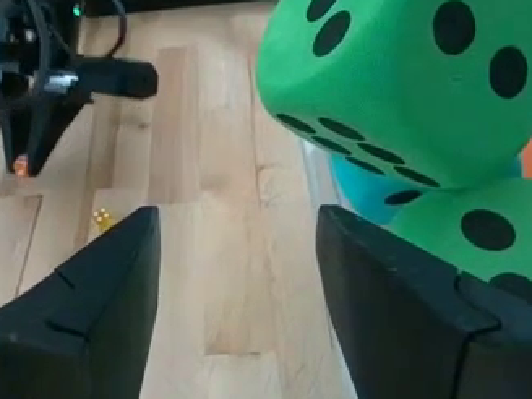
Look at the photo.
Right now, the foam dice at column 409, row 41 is 82 mm from the gripper tips.
